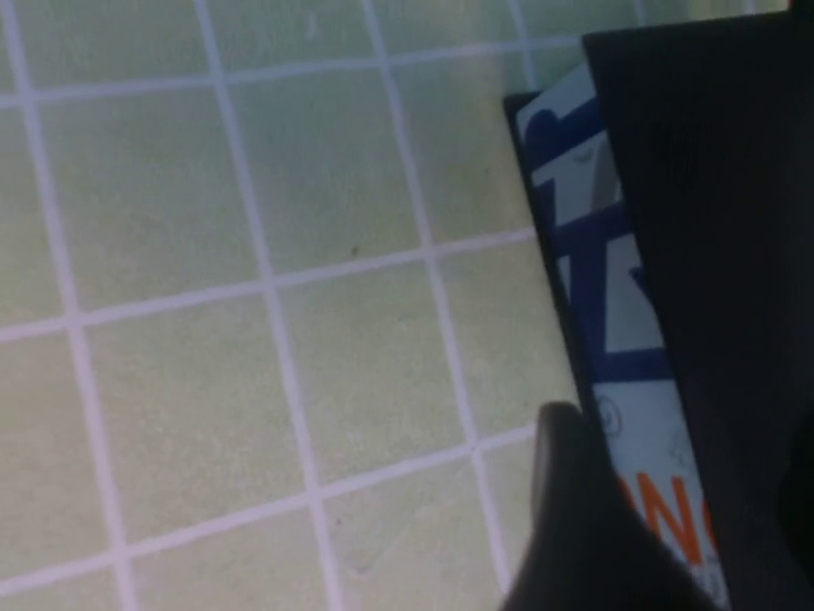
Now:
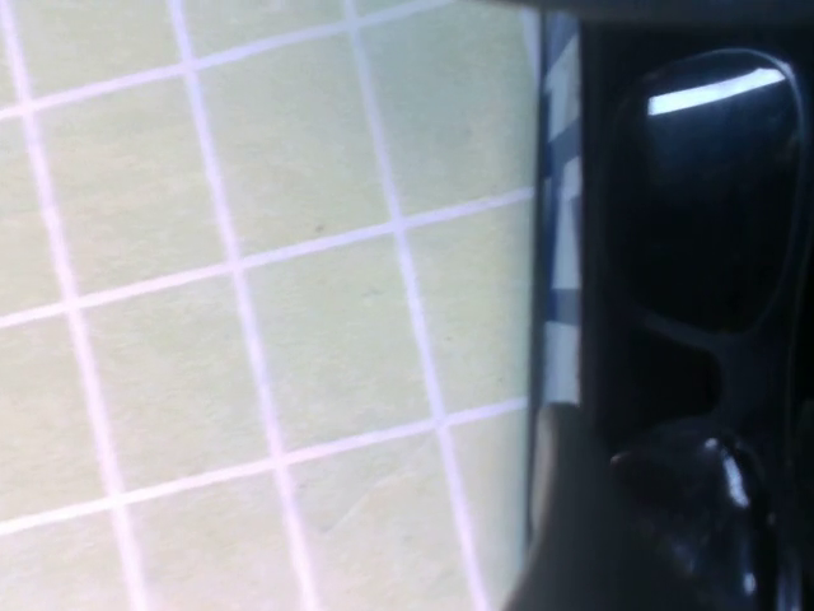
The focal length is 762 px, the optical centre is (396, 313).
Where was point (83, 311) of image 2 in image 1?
[88, 328]
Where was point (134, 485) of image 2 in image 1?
[142, 535]
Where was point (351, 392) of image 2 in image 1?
[388, 419]
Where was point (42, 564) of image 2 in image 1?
out of view
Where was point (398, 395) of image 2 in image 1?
[433, 421]
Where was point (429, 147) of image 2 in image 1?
[454, 181]
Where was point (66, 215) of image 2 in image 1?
[74, 219]
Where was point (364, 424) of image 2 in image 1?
[400, 452]
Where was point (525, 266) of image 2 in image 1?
[541, 296]
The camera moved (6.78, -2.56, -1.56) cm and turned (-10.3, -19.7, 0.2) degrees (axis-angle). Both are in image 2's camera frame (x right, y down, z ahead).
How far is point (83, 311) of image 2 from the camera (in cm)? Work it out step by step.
In image 1: (88, 328)
Lens distortion: small
Without the rotation = (88, 328) rotated by (10.3, 19.7, -0.2) degrees = (364, 193)
Disparity in x = 364 - 83 = 281 px
Pixels from centre = 364 - 396 = -32 px
Depth = (focal length * move right - pixels from centre * move ahead) / disparity = (762 * 6.78 - (-32) * (-1.56)) / 281 = (5166.36 - 49.92) / 281 = 5116.44 / 281 = 18.2 cm
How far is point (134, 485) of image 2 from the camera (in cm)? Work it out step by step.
In image 1: (142, 535)
Lens distortion: small
Without the rotation = (142, 535) rotated by (10.3, 19.7, -0.2) degrees = (418, 384)
Disparity in x = 418 - 134 = 284 px
Pixels from centre = 418 - 396 = 22 px
Depth = (focal length * move right - pixels from centre * move ahead) / disparity = (762 * 6.78 - 22 * (-1.56)) / 284 = (5166.36 - (-34.32)) / 284 = 5200.68 / 284 = 18.3 cm
